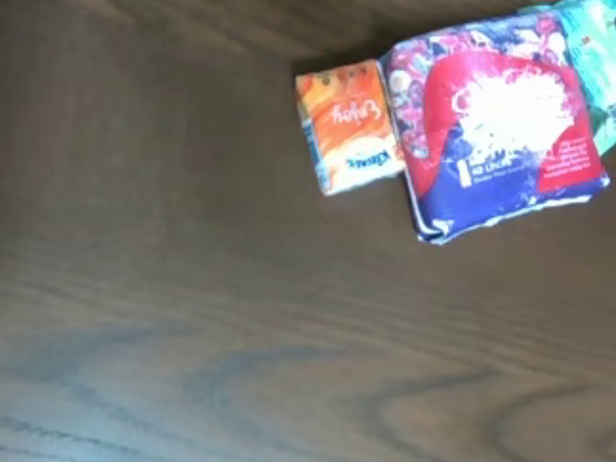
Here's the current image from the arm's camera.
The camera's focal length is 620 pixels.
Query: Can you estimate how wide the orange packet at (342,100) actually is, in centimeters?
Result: 5 centimeters
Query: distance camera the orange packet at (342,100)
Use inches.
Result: 15 inches
